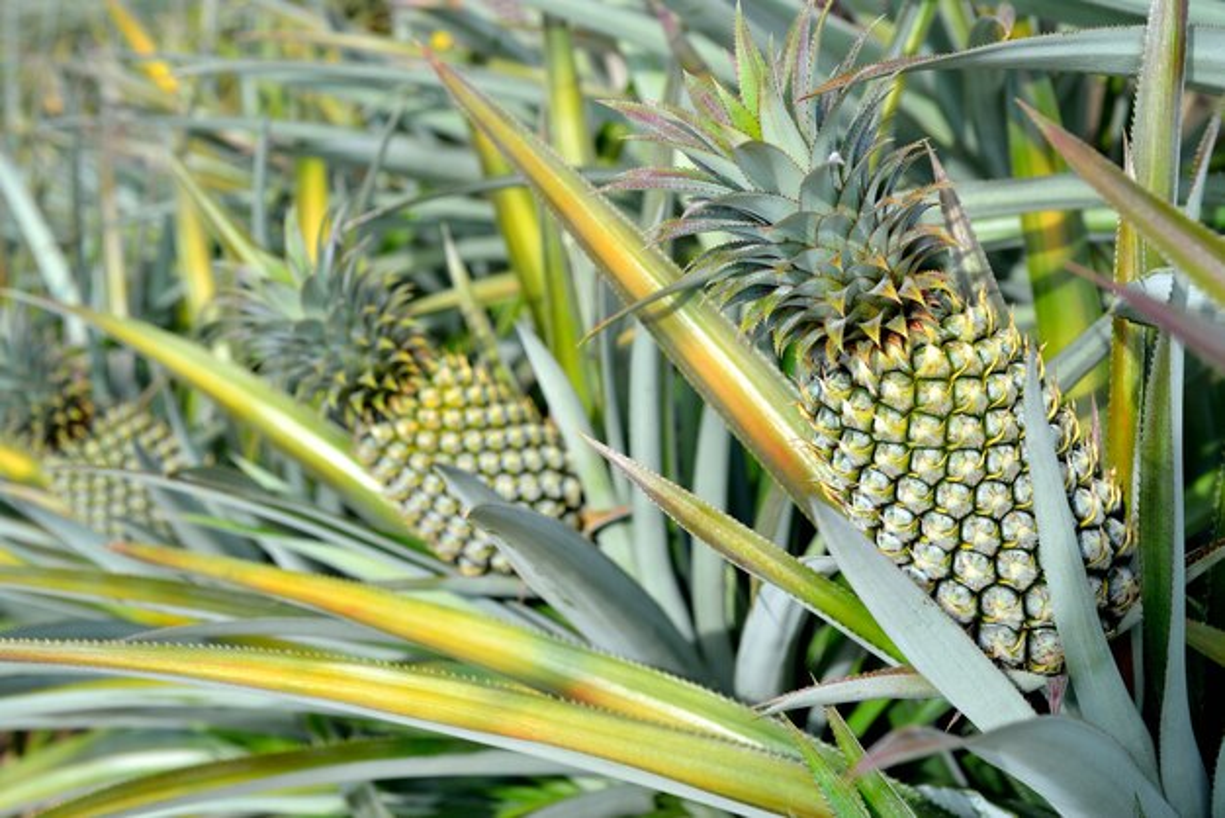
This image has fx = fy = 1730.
Compute the real length of the pineapple at (885,341). (Unit: centimetres) Just the number.
30.1
Need the pineapple crown at (329,335)'s length. (Unit: centimetres) Just the number.
13.5
Depth comparison between the pineapple crown at (329,335) and the pineapple at (885,341): which is farther?
pineapple crown
Let me know the depth of the spiky pineapple leaf at (492,644). (Unit: centimetres) Just the number.
91.7
